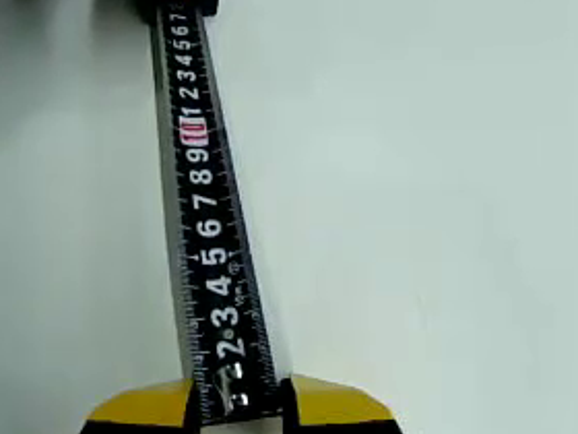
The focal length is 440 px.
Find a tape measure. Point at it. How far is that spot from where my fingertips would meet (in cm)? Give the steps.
Where the fingertips would meet: pixel (240, 375), depth ≈ 12.5 cm
Tape measure: pixel (217, 298), depth ≈ 12.7 cm
Forward = object depth - fingertip depth = 12.7 - 12.5 = 0.2 cm
Right of the fingertips ≈ -0.7 cm
Down from the fingertips ≈ -2.5 cm
Distance = sqrt(forward^2 + right^2 + down^2) = sqrt(0.2^2 + (-0.7)^2 + (-2.5)^2) = 2.6 cm
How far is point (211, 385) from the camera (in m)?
0.112
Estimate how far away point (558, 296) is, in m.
0.127
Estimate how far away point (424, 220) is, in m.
0.148
